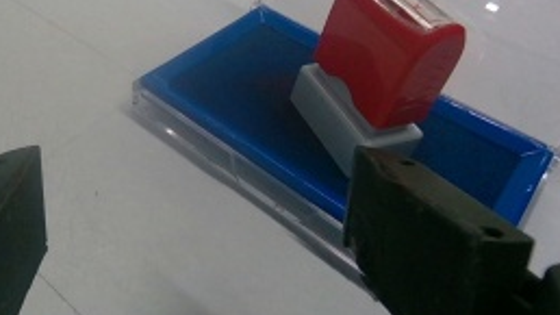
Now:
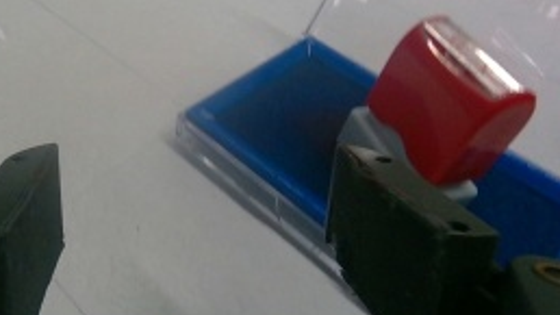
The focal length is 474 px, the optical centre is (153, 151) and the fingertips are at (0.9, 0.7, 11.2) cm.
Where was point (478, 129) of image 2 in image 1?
[414, 65]
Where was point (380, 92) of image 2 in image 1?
[325, 44]
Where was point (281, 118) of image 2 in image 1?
[235, 81]
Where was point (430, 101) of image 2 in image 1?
[370, 45]
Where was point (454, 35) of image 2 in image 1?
out of view
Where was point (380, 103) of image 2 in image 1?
[326, 55]
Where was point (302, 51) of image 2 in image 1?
[255, 19]
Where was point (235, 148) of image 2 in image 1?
[194, 114]
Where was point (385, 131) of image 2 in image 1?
[333, 83]
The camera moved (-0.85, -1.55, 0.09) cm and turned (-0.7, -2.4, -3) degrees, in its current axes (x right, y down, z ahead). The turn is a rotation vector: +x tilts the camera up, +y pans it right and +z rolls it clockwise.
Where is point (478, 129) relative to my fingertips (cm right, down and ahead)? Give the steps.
Match in image 1: (414, 65)
Lens distortion: small
Corrected for the turn = (414, 65) rotated by (0.7, 2.4, 3) degrees = (446, 71)
Disparity in y = 71 - 129 = -58 px
Pixels from centre = 71 - 151 = -80 px
Depth = (focal length * move down - pixels from centre * move ahead) / disparity = (474 * (-1.55) - (-80) * 0.09) / (-58) = (-734.7 - (-7.2)) / (-58) = -727.5 / (-58) = 12.5 cm
Right of the camera = (x - centre x) * depth / focal length = (478 - 153) * 12.5 / 474 = 8.6 cm
Down from the camera = (y - centre y) * depth / focal length = (129 - 151) * 12.5 / 474 = -0.6 cm
From the fingertips = (right, down, depth) - fingertips = (8.6, -0.6, 12.5) - (0.9, 0.7, 11.2) = (7.7, -1.3, 1.3) cm
If I closed now, would that point be between the fingertips? no
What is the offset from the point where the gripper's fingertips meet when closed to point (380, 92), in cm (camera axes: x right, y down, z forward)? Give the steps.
Match in image 1: (325, 44)
Lens distortion: small
Corrected for the turn = (325, 44) rotated by (0.7, 2.4, 3) degrees = (354, 46)
Disparity in y = 46 - 92 = -46 px
Pixels from centre = 46 - 151 = -105 px
Depth = (focal length * move down - pixels from centre * move ahead) / disparity = (474 * (-1.55) - (-105) * 0.09) / (-46) = (-734.7 - (-9.45)) / (-46) = -725.25 / (-46) = 15.8 cm
Right of the camera = (x - centre x) * depth / focal length = (380 - 153) * 15.8 / 474 = 7.6 cm
Down from the camera = (y - centre y) * depth / focal length = (92 - 151) * 15.8 / 474 = -2.0 cm
From the fingertips = (right, down, depth) - fingertips = (7.6, -2.0, 15.8) - (0.9, 0.7, 11.2) = (6.7, -2.7, 4.6) cm
If I closed now, would that point be between the fingertips? no
